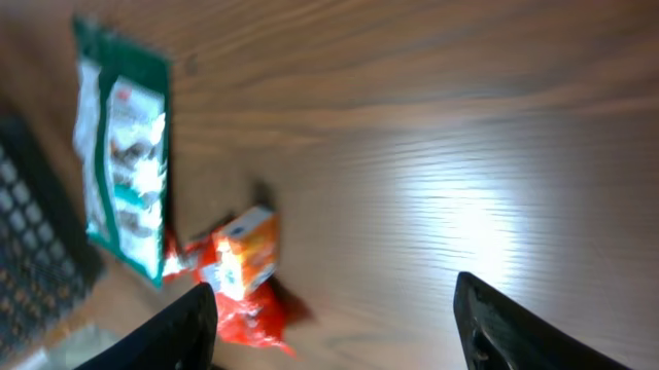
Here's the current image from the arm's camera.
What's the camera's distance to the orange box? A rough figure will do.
11 inches

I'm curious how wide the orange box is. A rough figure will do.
2 inches

